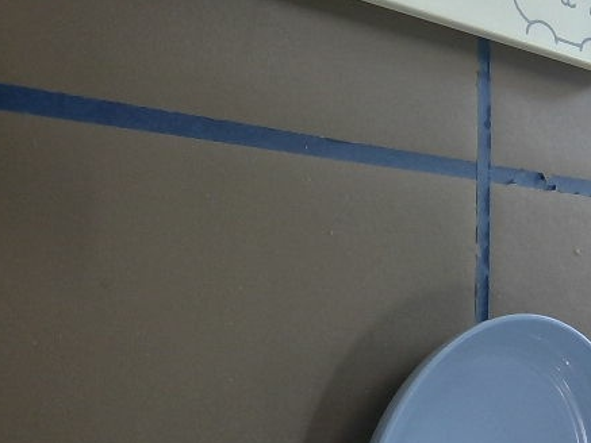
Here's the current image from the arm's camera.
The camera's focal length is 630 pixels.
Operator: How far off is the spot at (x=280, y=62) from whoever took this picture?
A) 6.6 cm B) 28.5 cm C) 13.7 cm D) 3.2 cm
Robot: B)
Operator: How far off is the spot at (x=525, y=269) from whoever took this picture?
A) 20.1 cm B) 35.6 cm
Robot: B)
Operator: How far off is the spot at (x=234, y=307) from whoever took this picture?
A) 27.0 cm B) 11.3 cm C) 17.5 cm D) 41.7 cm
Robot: A)
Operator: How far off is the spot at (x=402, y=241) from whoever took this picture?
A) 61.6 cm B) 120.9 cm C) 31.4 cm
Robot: C)
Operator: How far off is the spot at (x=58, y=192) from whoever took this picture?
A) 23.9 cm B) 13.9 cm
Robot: A)
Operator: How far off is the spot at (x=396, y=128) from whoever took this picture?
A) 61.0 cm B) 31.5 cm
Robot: B)
